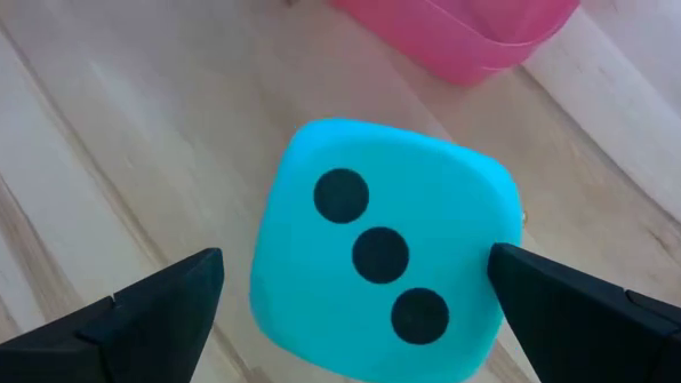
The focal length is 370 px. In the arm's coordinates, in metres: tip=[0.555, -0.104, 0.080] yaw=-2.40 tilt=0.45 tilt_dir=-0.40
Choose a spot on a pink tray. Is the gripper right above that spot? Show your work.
Pink tray: pixel (467, 38)
Going straight down, the gripper lands at: (367, 263)
Gap right in the picture: about 0.034 m
Gap up in the picture: about 0.075 m
Picture right, in the arm's axes = (cos(yaw), sin(yaw)) = (cos(-2.40), sin(-2.40)) = (-0.737, -0.675)
Picture up, in the arm's axes = (-sin(yaw), cos(yaw)) = (0.675, -0.737)
Move = gap right * picture right + gap up * picture up = 0.034 * (-0.737, -0.675) + 0.075 * (0.675, -0.737) = (0.026, -0.078) m
Target = tip + move = (0.555, -0.104) + (0.026, -0.078) = (0.581, -0.182) m
Distance to move = sqrt(0.026^2 + (-0.078)^2) = 0.082 m
Lined up (within 0.02 m)? 0.082 >= 0.02, so no
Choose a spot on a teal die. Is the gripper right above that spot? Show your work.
Teal die: pixel (394, 205)
Going straight down, the gripper lands at: (367, 263)
Gap right in the picture: about 0.008 m
Gap up in the picture: about 0.018 m
Picture right, in the arm's axes = (cos(yaw), sin(yaw)) = (cos(-2.40), sin(-2.40)) = (-0.737, -0.675)
Picture up, in the arm's axes = (-sin(yaw), cos(yaw)) = (0.675, -0.737)
Move = gap right * picture right + gap up * picture up = 0.008 * (-0.737, -0.675) + 0.018 * (0.675, -0.737) = (0.006, -0.019) m
Target = tip + move = (0.555, -0.104) + (0.006, -0.019) = (0.561, -0.123) m
Distance to move = sqrt(0.006^2 + (-0.019)^2) = 0.01992 m
Lined up (within 0.02 m)? 0.01992 < 0.02, so yes
